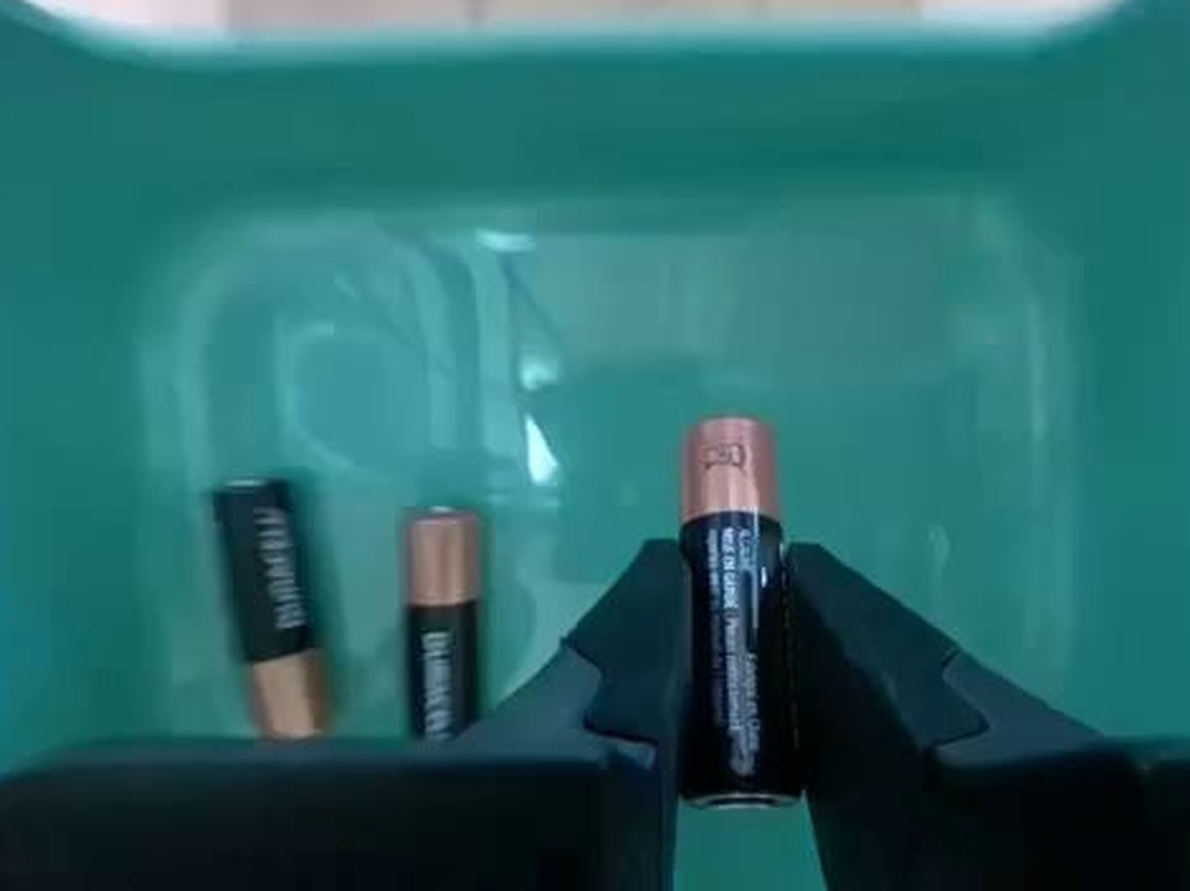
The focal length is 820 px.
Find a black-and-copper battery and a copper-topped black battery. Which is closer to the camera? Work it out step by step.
Black-and-copper battery: pixel (256, 512), depth ≈ 14.6 cm
Copper-topped black battery: pixel (740, 750), depth ≈ 8.4 cm
Depths: 8.4 < 14.6
Answer: copper-topped black battery
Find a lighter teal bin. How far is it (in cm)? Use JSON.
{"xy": [401, 267], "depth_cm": 15.6}
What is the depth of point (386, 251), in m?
0.155
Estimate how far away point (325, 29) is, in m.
0.154
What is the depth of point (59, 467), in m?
0.128
